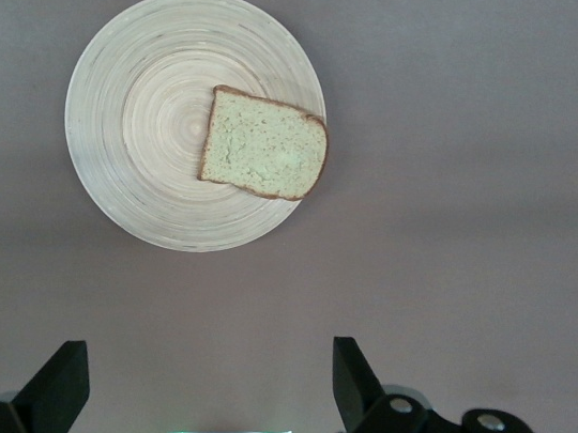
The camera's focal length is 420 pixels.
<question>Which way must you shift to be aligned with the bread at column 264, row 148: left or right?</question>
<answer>right</answer>
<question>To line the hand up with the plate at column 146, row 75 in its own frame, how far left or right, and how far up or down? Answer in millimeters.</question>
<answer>left: 99, up: 168</answer>
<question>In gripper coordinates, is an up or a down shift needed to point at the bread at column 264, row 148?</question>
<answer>up</answer>
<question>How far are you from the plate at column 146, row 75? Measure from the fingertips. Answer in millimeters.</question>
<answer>391</answer>
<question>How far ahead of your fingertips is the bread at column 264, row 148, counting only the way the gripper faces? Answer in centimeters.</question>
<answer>32.3</answer>
